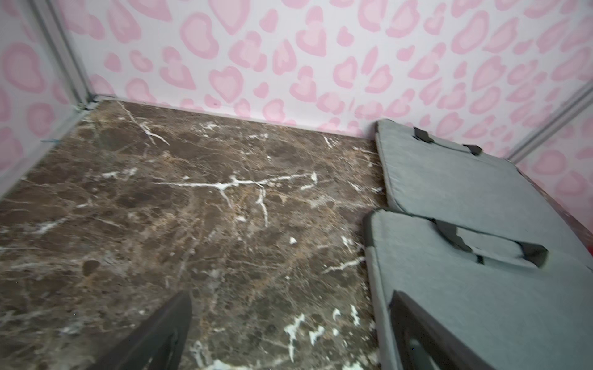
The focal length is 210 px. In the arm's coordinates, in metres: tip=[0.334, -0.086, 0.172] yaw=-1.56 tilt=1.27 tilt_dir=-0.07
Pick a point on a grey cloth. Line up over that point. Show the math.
Grey cloth: at (517, 312)
Spot straight below the gripper: (252, 359)
Gap right in the picture ≈ 0.344 m
Gap up in the picture ≈ 0.049 m
Picture right, in the arm's axes = (cos(yaw), sin(yaw)) = (cos(-1.56), sin(-1.56)) = (0.011, -1.000)
Picture up, in the arm's axes = (-sin(yaw), cos(yaw)) = (1.000, 0.011)
Move = gap right × picture right + gap up × picture up = 0.344 × (0.011, -1.000) + 0.049 × (1.000, 0.011) = (0.053, -0.343) m
Goal = tip + move = (0.334, -0.086) + (0.053, -0.343) = (0.387, -0.429) m
Distance to move = √(0.053² + (-0.343)²) = 0.347 m
Lined up before the move (within 0.02 m)? 0.347 ≥ 0.02, so no
